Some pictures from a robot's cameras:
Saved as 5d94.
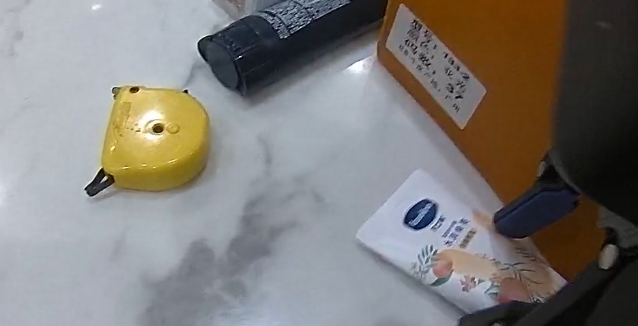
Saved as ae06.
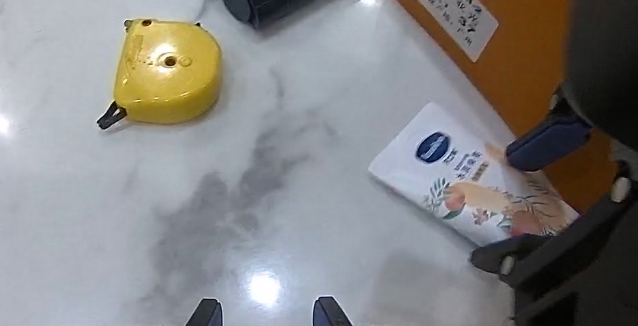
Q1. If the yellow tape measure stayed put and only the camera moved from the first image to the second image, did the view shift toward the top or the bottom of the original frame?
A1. the bottom

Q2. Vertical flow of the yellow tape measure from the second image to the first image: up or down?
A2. down

